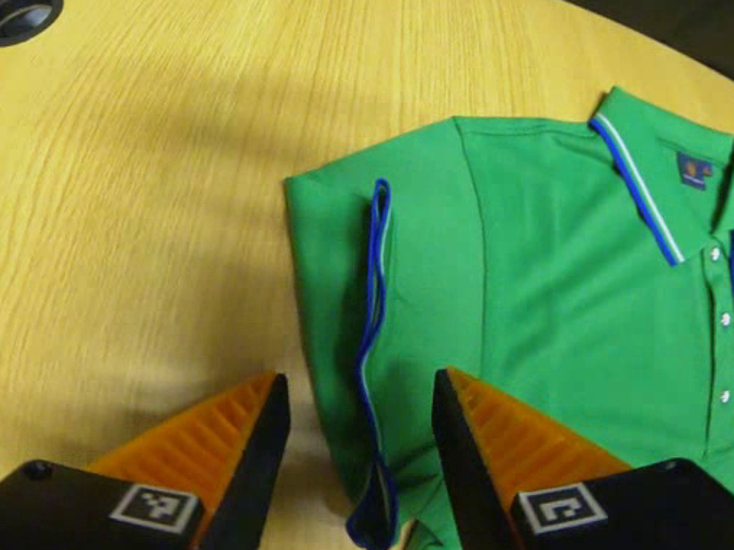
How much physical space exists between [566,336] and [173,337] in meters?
0.159

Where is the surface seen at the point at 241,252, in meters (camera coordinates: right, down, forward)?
(-0.045, -0.008, 0.163)

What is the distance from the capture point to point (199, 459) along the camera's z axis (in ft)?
0.323

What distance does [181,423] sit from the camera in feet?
0.376

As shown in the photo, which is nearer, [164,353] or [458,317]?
[164,353]

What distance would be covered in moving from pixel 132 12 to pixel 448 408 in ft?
0.809

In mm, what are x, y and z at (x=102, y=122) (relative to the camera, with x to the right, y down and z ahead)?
(-112, -67, 160)

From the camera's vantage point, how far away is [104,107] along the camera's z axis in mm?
163

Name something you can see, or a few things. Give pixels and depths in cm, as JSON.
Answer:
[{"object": "shirt", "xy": [578, 314], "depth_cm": 19.6}]

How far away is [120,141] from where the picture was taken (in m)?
0.161

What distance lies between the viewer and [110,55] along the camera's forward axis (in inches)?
6.66

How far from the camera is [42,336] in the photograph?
0.435 ft

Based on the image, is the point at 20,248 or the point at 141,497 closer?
the point at 141,497

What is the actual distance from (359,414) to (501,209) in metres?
0.117

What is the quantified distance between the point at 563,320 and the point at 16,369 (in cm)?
22.0

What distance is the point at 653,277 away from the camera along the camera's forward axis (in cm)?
21.5

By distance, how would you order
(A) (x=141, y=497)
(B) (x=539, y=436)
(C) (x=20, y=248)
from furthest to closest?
1. (C) (x=20, y=248)
2. (B) (x=539, y=436)
3. (A) (x=141, y=497)

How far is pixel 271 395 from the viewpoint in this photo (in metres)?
0.136
